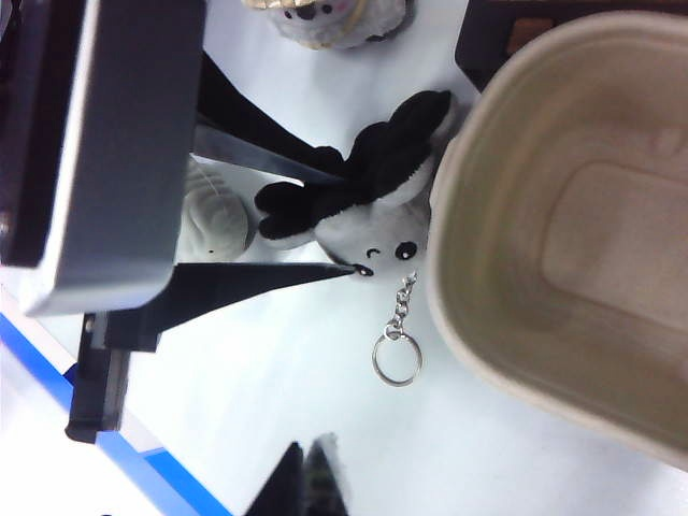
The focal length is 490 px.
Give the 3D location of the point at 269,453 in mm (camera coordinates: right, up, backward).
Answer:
(-45, -109, -271)

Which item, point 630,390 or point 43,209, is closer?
point 43,209

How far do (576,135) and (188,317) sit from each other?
0.498ft

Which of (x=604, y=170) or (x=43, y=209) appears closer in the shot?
(x=43, y=209)

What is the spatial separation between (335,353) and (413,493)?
0.07 meters

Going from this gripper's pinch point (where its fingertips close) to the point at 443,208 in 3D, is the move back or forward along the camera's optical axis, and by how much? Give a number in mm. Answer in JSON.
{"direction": "forward", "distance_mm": 57}

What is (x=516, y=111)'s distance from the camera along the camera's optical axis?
0.16m

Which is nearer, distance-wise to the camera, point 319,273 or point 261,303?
point 319,273

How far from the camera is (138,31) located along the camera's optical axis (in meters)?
0.08

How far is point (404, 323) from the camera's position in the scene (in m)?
0.23

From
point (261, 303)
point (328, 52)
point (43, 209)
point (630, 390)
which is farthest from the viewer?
point (261, 303)

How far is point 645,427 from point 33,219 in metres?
0.15

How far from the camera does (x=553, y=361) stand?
6.25 inches

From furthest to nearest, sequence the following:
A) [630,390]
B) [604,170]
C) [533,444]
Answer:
[533,444] > [604,170] > [630,390]

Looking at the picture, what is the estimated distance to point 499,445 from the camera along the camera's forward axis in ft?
0.69

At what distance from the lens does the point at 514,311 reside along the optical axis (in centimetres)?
17.9

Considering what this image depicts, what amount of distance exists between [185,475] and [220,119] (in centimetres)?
23.4

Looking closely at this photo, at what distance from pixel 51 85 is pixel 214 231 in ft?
0.57

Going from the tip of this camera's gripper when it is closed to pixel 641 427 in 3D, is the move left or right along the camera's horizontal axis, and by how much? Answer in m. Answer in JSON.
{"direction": "right", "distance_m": 0.089}

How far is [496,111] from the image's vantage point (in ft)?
0.50

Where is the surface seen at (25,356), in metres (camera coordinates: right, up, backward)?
(-0.263, -0.081, -0.396)

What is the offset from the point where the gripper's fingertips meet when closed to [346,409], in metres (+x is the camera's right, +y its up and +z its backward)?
(0.007, -0.040, -0.151)

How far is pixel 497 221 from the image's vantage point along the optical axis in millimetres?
179

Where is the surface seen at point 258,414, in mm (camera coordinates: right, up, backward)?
(-51, -89, -275)

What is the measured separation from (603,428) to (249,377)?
0.19m

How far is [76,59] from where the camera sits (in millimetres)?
77

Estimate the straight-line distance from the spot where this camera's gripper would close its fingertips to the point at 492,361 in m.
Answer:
0.07
